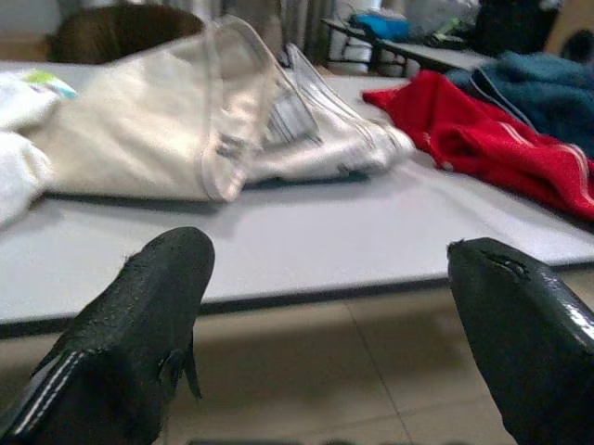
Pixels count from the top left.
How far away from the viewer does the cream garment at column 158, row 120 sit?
33.6 cm

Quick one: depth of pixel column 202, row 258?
9.5 cm

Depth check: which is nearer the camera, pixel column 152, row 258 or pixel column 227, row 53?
pixel column 152, row 258

